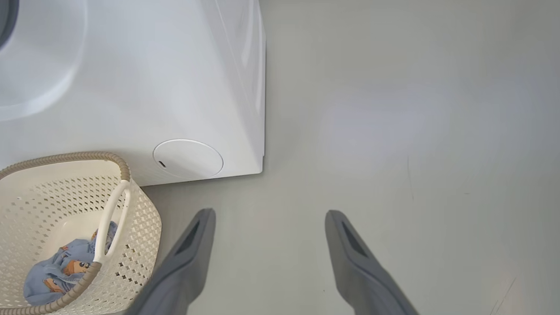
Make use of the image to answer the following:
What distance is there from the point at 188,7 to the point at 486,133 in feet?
1.445

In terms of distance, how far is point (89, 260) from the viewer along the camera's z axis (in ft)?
1.200

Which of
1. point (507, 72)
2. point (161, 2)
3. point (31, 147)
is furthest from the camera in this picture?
point (507, 72)

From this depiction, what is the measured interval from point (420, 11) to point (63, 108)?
704mm

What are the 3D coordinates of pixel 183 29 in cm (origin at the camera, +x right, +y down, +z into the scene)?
(-8.4, -11.2, 24.4)

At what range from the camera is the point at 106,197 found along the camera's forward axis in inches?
17.37

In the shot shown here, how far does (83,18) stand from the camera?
233 mm

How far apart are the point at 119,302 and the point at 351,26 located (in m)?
0.685

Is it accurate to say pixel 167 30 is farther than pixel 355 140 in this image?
No

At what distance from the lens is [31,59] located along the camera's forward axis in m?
0.278

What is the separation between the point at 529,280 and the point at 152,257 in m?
0.471

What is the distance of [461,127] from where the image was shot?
44.6cm

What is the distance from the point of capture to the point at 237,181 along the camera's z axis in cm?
46.3

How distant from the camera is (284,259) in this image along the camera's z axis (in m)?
0.373

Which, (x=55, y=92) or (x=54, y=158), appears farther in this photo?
(x=54, y=158)

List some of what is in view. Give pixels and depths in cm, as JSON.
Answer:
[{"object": "white washing machine", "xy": [125, 52], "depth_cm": 26.0}, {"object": "cream basket", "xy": [137, 234], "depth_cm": 35.6}, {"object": "round white cover", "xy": [187, 157], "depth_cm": 40.3}]

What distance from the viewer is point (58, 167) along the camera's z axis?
0.400 m

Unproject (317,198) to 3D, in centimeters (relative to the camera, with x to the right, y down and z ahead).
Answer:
(5.5, 6.1, 41.8)
